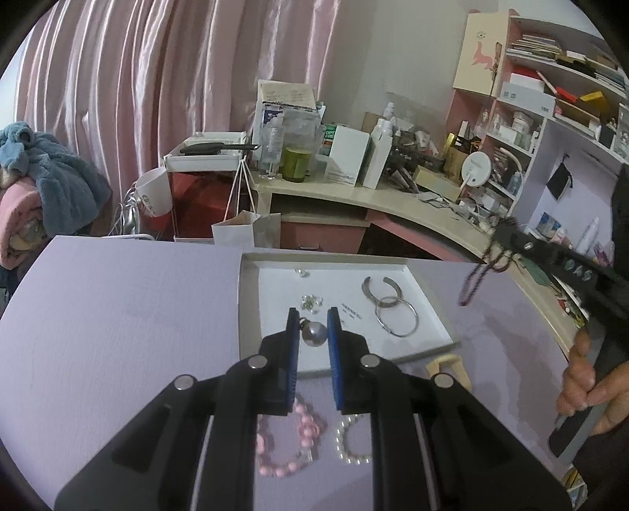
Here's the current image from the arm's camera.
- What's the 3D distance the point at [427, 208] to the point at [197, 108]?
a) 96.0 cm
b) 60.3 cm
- a
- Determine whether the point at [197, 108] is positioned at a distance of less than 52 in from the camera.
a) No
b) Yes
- b
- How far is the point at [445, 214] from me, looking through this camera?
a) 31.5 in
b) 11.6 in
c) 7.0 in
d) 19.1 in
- a
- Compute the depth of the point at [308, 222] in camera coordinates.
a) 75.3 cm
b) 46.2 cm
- a
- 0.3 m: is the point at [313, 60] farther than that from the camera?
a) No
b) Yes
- b
